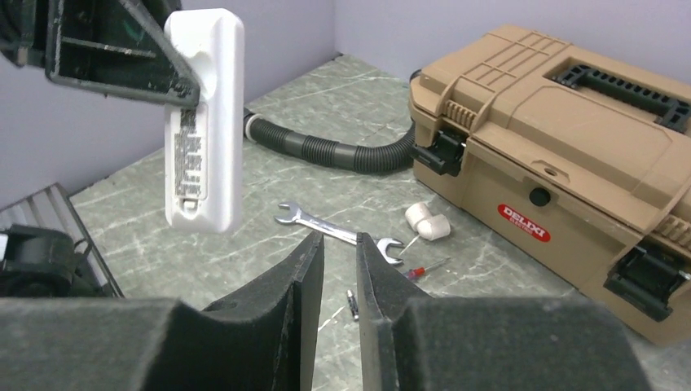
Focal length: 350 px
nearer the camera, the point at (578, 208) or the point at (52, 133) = point at (578, 208)
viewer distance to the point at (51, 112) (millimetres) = 586
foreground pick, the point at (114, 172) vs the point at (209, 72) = point at (209, 72)
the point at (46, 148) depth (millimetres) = 608
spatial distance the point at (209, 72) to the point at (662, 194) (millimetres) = 404
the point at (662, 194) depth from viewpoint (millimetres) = 331
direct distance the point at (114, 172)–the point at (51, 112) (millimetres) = 161
